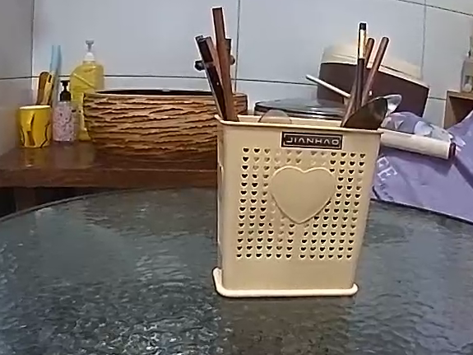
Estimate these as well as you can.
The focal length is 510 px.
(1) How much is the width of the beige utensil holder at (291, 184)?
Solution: 13.4 cm
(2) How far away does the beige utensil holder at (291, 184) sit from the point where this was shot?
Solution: 42.0 cm
